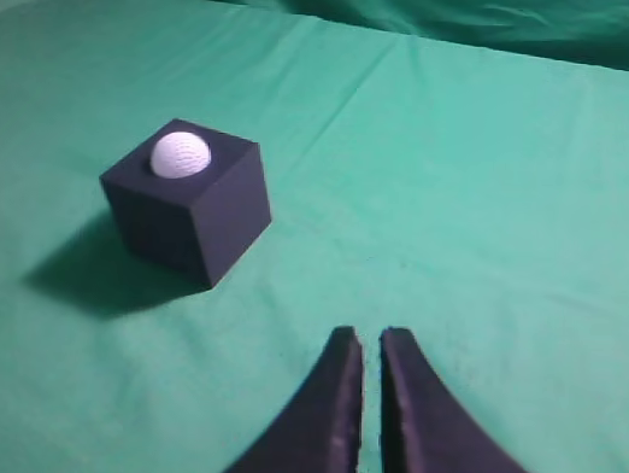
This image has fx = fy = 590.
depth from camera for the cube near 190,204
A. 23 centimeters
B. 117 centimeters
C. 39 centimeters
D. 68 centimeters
C
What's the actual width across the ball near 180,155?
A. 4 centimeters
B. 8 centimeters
A
